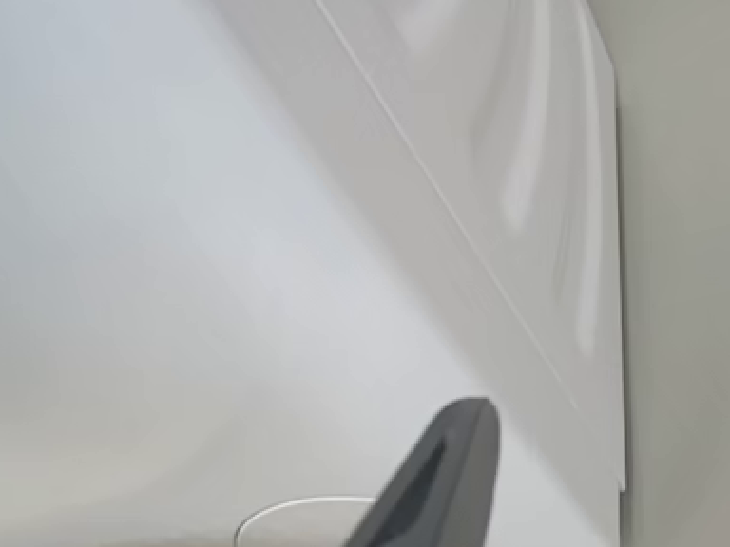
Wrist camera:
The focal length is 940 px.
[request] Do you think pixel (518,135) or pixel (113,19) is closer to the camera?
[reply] pixel (113,19)
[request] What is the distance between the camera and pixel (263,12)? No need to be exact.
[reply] about 25 cm
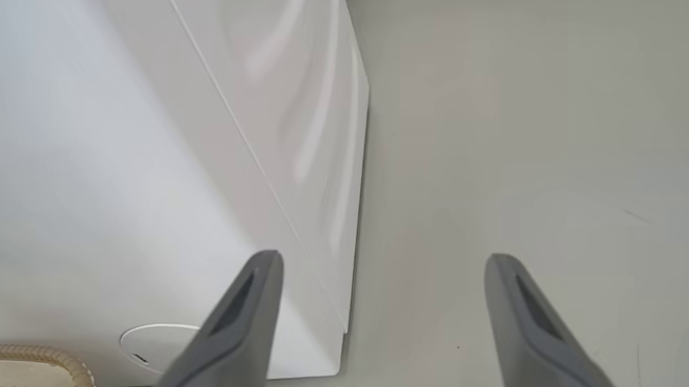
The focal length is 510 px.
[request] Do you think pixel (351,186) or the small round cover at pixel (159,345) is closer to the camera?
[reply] the small round cover at pixel (159,345)
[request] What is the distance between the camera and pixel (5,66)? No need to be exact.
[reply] about 20 cm
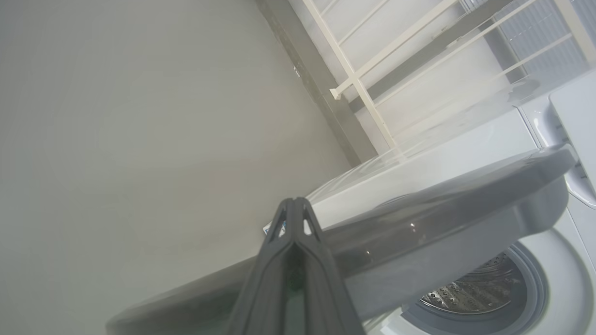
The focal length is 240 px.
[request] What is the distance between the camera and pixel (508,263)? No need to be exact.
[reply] about 42 cm
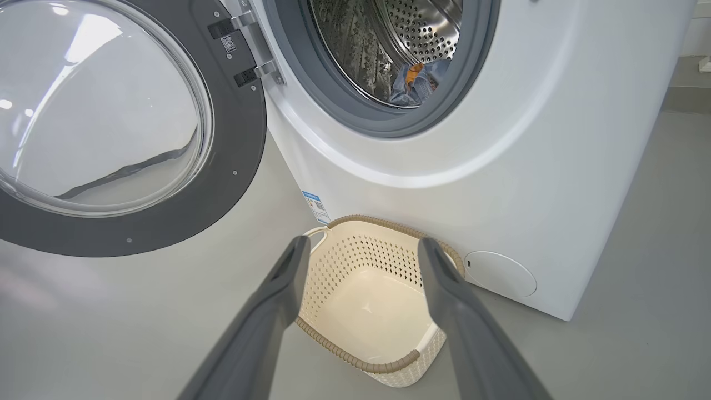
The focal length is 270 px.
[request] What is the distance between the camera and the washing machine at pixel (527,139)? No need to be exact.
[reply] about 24 cm
